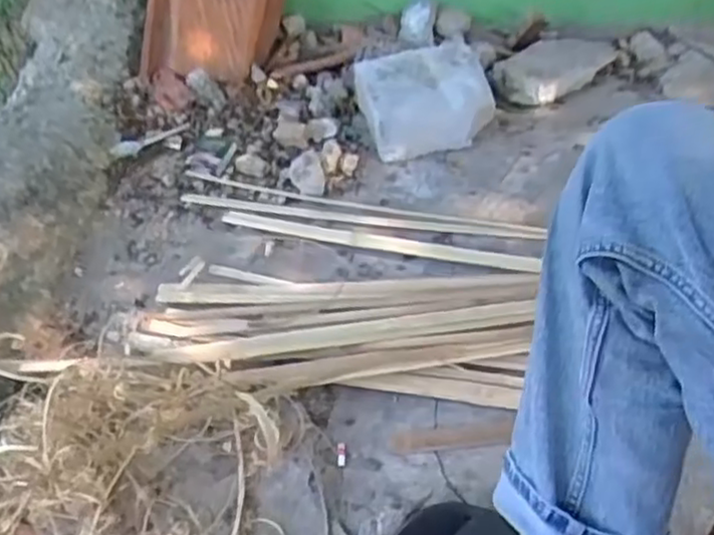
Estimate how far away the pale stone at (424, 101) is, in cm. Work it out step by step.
Endpoints: (362, 113), (489, 85)
Actual size ≈ 24.0 cm
Size in the image = √((489 − 362)² + (113 − 85)²) = 130 px
Focal length ≈ 730 px
Depth = focal length × actual size / size in the image = 730 × 24.0 / 130 = 134.8 cm
